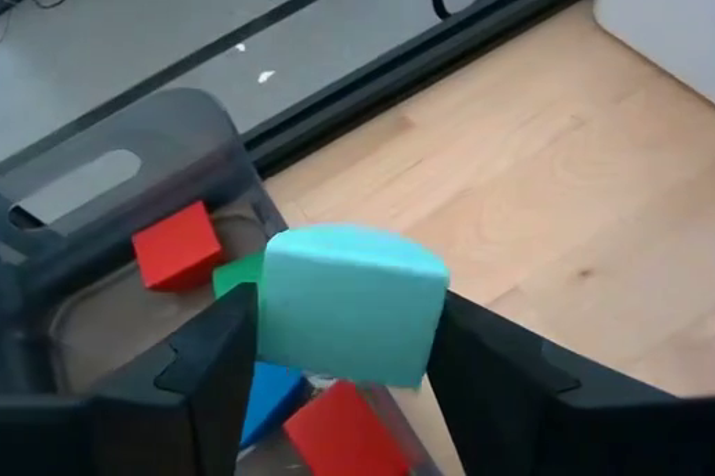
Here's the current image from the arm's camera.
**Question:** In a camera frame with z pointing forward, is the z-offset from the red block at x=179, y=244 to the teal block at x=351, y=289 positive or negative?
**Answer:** negative

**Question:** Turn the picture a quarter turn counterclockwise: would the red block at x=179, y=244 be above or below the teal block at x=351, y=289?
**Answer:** below

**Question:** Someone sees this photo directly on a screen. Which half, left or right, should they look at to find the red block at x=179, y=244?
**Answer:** left

